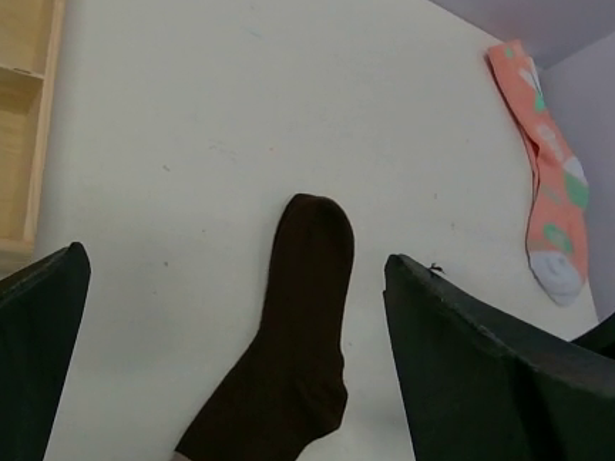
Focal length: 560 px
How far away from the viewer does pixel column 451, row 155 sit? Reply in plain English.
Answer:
It's about 661 mm away.
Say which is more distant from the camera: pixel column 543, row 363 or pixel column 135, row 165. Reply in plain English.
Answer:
Pixel column 135, row 165 sits farther back.
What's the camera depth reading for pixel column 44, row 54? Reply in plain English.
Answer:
339 mm.
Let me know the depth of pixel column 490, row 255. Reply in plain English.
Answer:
Somewhere near 646 mm.
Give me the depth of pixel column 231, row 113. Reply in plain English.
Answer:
It's 473 mm away.
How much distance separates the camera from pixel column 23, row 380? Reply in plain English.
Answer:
Depth: 107 mm.
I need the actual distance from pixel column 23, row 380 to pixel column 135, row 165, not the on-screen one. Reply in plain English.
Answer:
Just about 313 mm.
